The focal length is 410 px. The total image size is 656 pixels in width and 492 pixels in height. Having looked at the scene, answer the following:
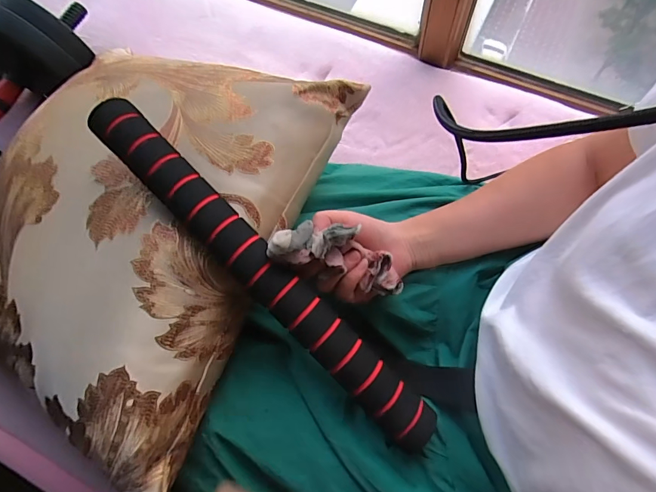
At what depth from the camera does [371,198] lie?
486 mm

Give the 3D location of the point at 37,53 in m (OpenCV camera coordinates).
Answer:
(-0.395, -0.262, 0.560)

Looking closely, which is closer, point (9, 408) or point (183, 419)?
point (183, 419)

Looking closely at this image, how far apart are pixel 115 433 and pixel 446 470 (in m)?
0.28

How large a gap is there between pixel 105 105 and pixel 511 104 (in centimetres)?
54.0

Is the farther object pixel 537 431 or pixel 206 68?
pixel 206 68

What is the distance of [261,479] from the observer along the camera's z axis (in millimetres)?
390

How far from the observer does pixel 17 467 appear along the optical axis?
0.52 metres

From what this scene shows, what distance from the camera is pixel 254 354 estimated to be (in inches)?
16.77

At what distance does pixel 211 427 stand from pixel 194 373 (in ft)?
0.22

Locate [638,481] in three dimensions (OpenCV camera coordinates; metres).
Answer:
(0.132, 0.100, 0.176)

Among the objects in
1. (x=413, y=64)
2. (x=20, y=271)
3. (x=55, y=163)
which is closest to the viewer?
(x=20, y=271)

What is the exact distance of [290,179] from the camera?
0.41 meters

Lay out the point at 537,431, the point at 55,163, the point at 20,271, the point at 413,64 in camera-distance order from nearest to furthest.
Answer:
the point at 537,431 < the point at 20,271 < the point at 55,163 < the point at 413,64

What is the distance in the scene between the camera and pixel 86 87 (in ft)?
1.58

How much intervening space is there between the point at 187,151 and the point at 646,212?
0.36 m

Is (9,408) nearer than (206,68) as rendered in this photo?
No

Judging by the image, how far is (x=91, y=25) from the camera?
728mm

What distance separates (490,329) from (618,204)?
0.14 metres

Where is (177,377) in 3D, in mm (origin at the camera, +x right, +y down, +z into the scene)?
(-129, 113, 361)

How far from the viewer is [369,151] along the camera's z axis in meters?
0.61

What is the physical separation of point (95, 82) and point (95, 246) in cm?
22.9

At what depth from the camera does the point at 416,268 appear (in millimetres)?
411
